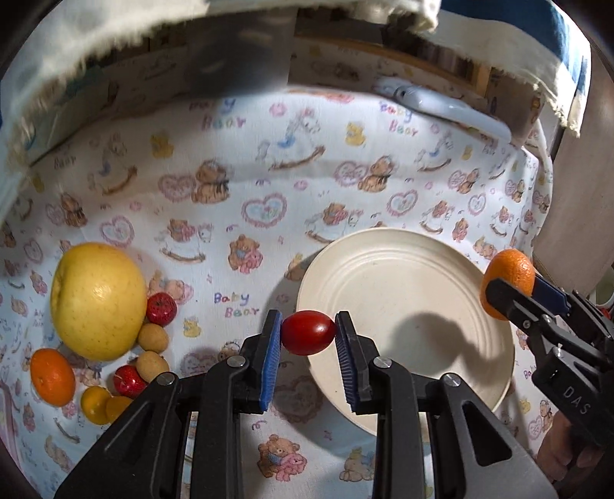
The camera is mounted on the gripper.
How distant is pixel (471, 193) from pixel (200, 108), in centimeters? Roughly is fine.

29 cm

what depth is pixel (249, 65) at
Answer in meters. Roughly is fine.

0.11 m

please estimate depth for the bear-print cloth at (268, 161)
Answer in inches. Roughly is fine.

6 in

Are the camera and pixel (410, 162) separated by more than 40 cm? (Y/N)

N

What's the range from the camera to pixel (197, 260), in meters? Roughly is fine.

0.19 m

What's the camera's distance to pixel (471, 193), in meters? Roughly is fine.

0.23 m

